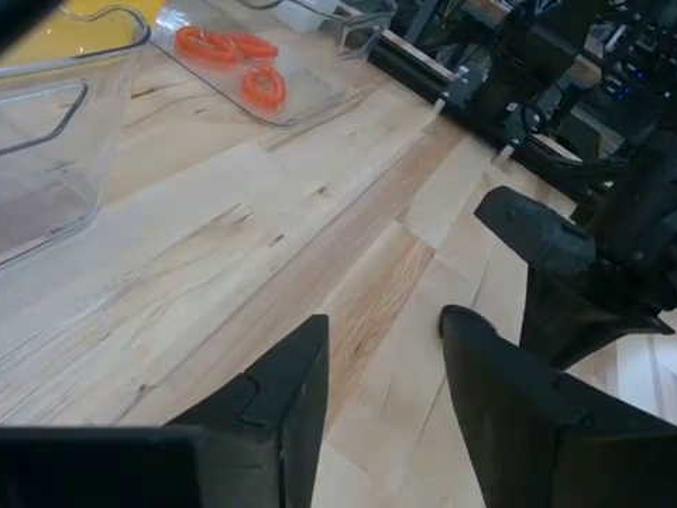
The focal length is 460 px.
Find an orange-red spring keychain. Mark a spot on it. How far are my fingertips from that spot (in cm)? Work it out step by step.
Where the fingertips would meet: at (391, 338), depth ≈ 11.0 cm
Orange-red spring keychain: at (263, 79), depth ≈ 44.6 cm
Ahead = object depth - fingertip depth = 44.6 - 11.0 = 33.6 cm
Right of the fingertips ≈ -9.4 cm
Down from the fingertips ≈ -19.4 cm
Straight-line distance = sqrt(ahead^2 + right^2 + down^2) = sqrt(33.6^2 + (-9.4)^2 + (-19.4)^2) = 39.9 cm
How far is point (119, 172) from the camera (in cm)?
29.1
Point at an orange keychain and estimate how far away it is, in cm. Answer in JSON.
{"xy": [202, 44], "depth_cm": 44.4}
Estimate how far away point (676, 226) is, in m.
0.214
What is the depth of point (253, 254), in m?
0.293
